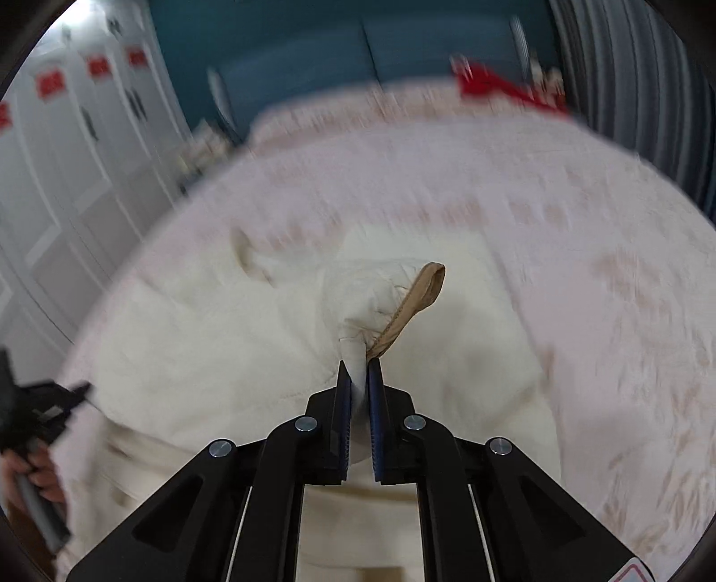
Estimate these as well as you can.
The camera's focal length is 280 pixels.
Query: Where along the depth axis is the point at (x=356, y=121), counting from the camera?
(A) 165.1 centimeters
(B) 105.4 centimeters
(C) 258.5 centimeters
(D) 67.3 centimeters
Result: (B) 105.4 centimeters
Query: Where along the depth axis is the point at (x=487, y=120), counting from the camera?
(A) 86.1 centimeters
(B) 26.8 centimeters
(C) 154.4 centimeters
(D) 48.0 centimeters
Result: (A) 86.1 centimeters
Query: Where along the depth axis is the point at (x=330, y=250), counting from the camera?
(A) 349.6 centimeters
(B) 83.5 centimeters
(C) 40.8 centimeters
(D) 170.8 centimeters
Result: (C) 40.8 centimeters
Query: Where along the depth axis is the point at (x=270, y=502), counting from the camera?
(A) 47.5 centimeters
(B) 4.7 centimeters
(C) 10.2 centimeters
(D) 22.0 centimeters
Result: (B) 4.7 centimeters
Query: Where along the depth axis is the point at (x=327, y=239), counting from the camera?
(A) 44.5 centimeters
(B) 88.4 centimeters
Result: (A) 44.5 centimeters
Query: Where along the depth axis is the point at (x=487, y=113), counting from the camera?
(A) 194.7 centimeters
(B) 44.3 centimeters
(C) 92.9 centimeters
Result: (C) 92.9 centimeters
